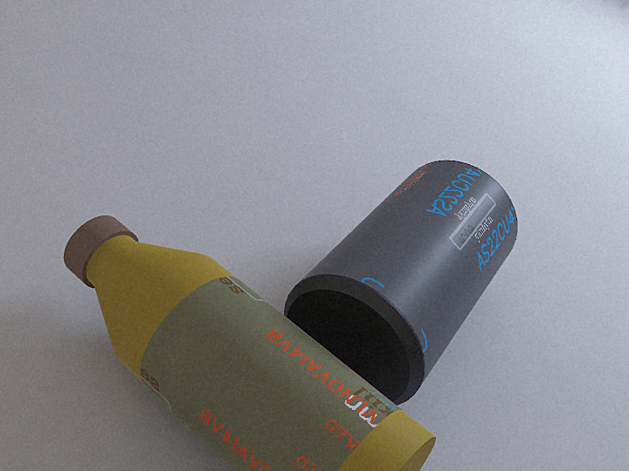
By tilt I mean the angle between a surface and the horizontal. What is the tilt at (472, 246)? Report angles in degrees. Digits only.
38
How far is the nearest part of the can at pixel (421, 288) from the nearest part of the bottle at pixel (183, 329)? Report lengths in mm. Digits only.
6
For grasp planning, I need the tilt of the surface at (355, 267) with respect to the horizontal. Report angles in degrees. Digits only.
19
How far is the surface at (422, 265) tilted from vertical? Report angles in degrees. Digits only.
74
